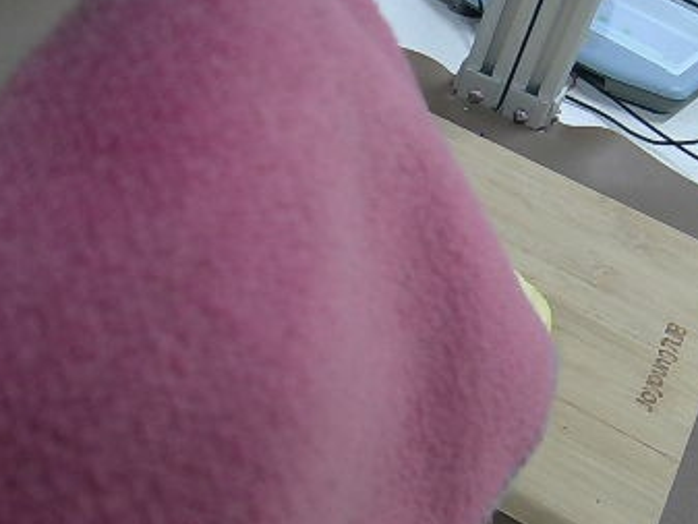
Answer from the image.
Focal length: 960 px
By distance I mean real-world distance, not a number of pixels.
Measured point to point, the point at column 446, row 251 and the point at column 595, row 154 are 0.507 metres apart.
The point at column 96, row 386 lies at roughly 0.101 metres from the camera.
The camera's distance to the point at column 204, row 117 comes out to 0.118 metres.
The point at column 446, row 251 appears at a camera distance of 0.155 metres.
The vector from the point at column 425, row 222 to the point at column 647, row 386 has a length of 0.350 metres.
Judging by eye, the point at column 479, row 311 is 0.158 metres from the camera.
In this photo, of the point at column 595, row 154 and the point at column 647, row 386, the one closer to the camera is the point at column 647, row 386.
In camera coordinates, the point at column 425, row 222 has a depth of 0.153 metres.
